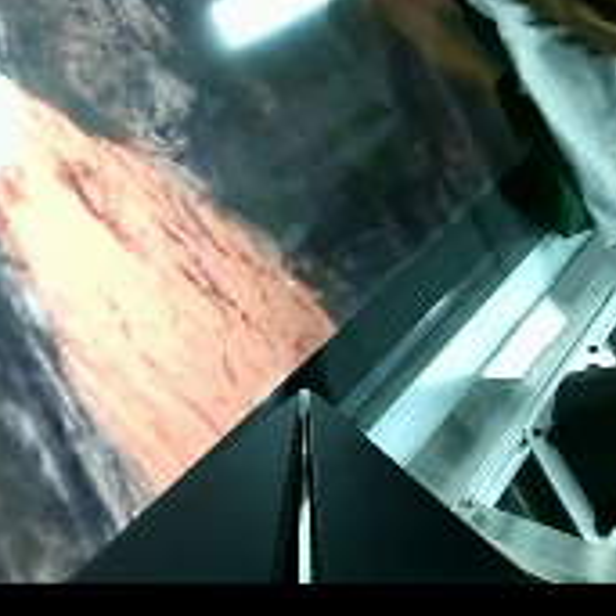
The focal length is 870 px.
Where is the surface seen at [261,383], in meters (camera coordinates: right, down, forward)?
(-0.032, 0.051, 0.584)

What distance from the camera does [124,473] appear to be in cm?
50.6

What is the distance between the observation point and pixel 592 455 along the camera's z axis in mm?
725

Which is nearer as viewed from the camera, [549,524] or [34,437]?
[34,437]

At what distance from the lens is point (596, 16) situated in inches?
30.61

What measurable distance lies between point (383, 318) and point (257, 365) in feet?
0.433

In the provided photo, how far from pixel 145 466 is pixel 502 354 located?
0.357m

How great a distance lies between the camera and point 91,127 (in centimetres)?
53.3

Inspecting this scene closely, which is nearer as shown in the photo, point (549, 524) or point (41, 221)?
point (41, 221)

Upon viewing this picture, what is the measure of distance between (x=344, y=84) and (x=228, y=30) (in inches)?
4.47

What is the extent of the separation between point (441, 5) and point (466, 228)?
0.216 meters

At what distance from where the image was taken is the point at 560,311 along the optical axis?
82.0cm

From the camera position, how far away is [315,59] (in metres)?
0.675

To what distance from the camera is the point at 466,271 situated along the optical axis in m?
0.752

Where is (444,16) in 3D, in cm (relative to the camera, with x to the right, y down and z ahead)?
(12.7, -27.2, 80.2)

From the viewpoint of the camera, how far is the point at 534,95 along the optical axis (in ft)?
2.573

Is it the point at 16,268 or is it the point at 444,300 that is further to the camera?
the point at 444,300

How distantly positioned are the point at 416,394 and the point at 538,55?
346 mm

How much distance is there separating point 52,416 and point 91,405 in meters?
0.025

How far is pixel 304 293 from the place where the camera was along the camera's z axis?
0.623m

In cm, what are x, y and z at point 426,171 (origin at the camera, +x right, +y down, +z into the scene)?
(10.2, -11.7, 74.1)
